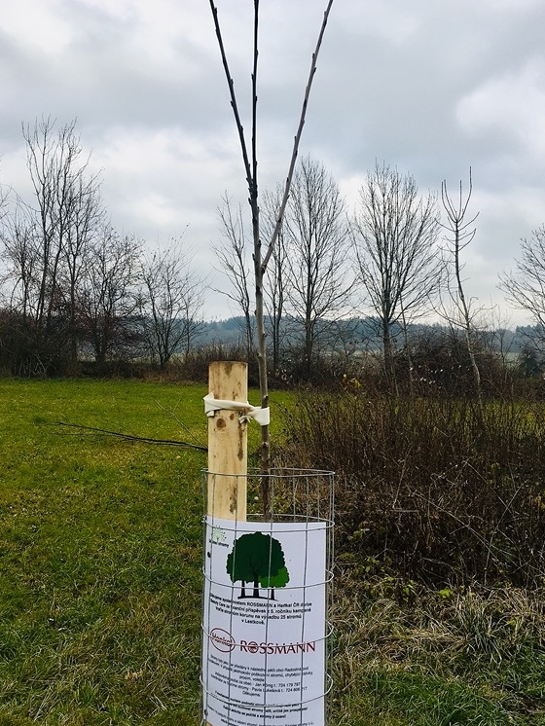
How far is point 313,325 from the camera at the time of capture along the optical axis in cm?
2278

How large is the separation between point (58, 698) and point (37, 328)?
675 inches

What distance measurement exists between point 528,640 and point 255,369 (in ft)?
40.1

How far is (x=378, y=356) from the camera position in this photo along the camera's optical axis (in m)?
7.39

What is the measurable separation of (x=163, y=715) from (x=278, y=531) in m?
1.57

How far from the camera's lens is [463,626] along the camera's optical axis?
3122 millimetres

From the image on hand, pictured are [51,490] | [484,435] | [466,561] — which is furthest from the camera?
[51,490]

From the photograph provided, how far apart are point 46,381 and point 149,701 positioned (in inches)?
603

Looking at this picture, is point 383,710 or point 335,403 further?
point 335,403

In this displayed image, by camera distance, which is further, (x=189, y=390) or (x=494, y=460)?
(x=189, y=390)

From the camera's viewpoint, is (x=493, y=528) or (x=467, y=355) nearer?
(x=493, y=528)

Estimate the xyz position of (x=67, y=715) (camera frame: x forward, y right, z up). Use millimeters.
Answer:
(2499, -922, -1588)

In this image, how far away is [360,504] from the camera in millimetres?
4373

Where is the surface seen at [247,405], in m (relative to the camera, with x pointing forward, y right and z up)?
(1.66, -0.07, -0.13)

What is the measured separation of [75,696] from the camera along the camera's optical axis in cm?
264

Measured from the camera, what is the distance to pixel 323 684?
5.28 feet

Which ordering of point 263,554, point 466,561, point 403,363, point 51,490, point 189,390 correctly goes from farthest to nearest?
point 189,390, point 403,363, point 51,490, point 466,561, point 263,554

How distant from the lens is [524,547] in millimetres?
3827

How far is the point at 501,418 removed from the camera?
4637mm

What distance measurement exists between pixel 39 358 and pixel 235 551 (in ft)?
59.1

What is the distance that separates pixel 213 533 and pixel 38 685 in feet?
6.09

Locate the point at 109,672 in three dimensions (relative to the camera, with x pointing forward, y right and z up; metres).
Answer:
(2.87, -0.84, -1.60)

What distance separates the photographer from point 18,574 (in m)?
3.97
